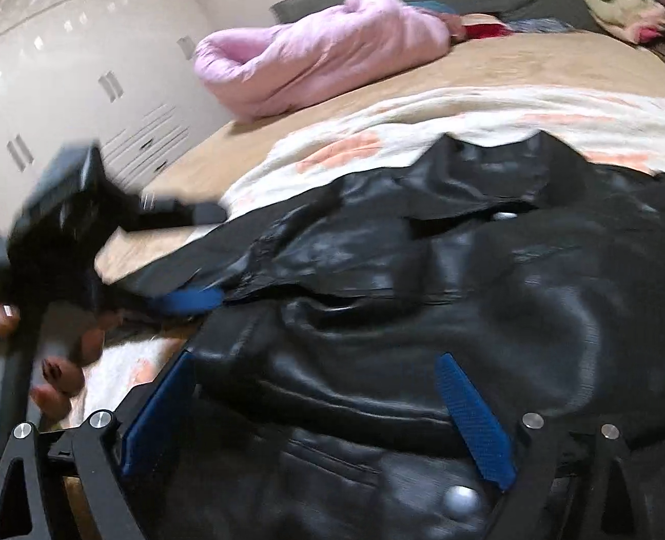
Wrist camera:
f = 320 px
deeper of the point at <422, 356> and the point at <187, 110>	the point at <187, 110>
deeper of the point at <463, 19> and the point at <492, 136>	the point at <463, 19>
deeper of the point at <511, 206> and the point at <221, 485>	the point at <511, 206>
